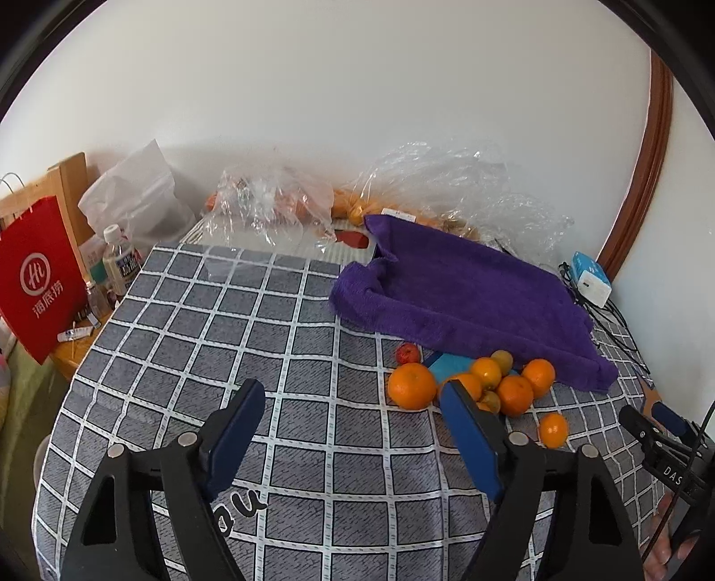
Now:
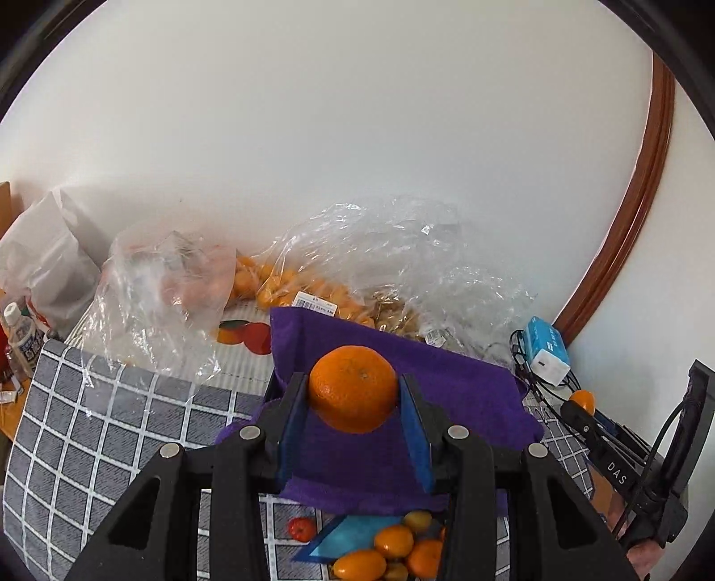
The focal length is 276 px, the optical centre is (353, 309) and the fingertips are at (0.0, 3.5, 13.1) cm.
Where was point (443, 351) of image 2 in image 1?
[502, 254]
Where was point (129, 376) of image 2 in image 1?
[249, 255]
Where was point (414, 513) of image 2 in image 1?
[499, 352]
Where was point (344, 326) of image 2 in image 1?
[423, 229]
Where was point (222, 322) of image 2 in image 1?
[324, 228]
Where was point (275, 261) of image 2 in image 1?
[363, 187]
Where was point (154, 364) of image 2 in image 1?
[272, 247]
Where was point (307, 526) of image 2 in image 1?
[413, 348]
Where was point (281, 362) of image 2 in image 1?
[381, 241]
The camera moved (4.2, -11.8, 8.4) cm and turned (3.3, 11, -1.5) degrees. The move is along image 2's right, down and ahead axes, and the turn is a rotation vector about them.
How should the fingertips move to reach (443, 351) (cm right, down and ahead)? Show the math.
Same point in image 1: (502, 254)
Lens distortion: too large to triangulate
Depth ≈ 35.4 cm
Right of the camera ≈ 12.1 cm
Down from the camera ≈ 5.6 cm
Offset = (right, down, depth) − fingertips = (12.1, 5.6, 35.4) − (0.0, 3.5, 13.1) = (12.1, 2.1, 22.3) cm
Is that point where the fingertips would close? no
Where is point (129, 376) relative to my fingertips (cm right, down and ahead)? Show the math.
Same point in image 1: (249, 255)
Lens distortion: too large to triangulate
Depth ≈ 20.1 cm
Right of the camera ≈ -22.2 cm
Down from the camera ≈ 6.6 cm
Offset = (right, down, depth) − fingertips = (-22.2, 6.6, 20.1) − (0.0, 3.5, 13.1) = (-22.2, 3.1, 7.0) cm
Is that point where the fingertips would close? no
